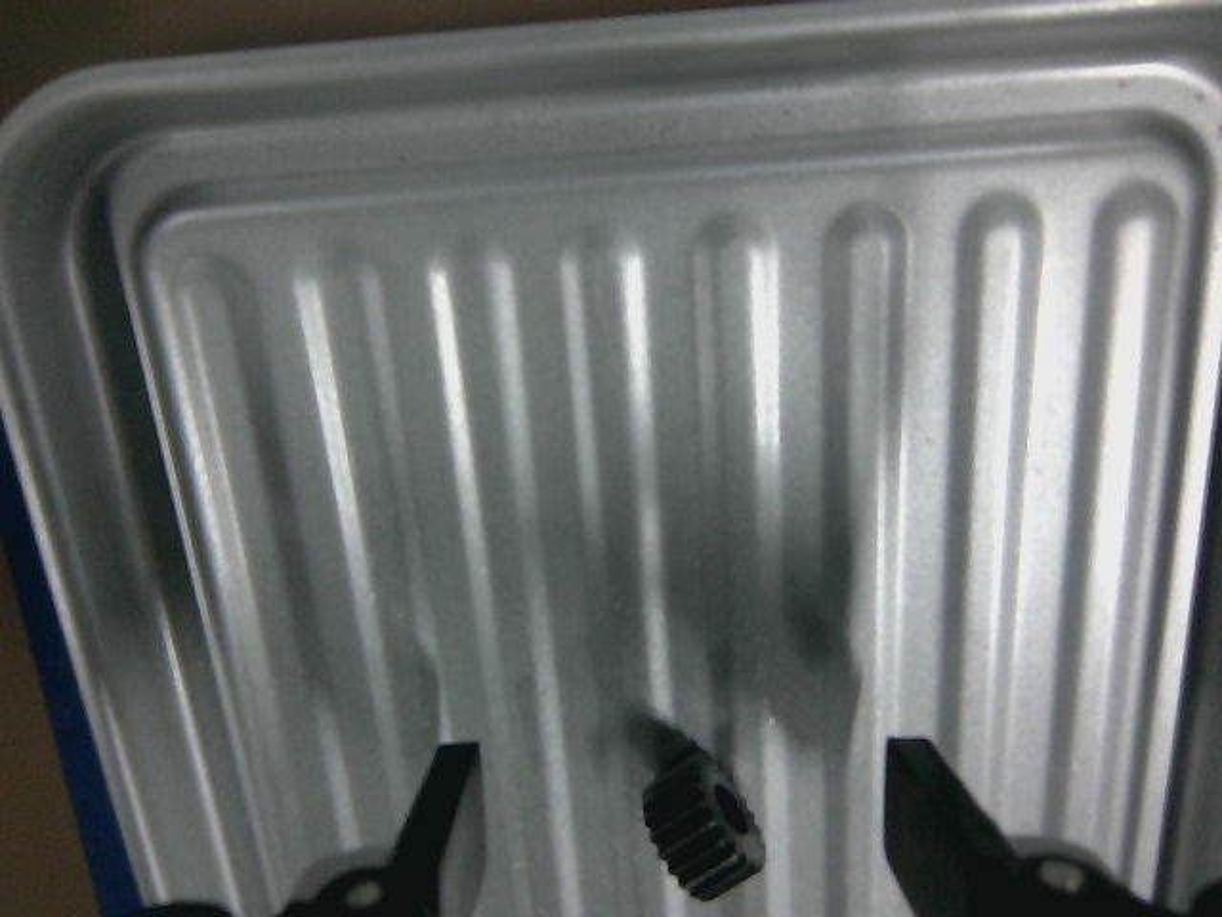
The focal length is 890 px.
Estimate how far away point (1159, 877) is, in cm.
17.3
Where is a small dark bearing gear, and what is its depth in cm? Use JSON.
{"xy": [701, 826], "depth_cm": 14.8}
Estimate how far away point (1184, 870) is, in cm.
17.2
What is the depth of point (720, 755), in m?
0.16
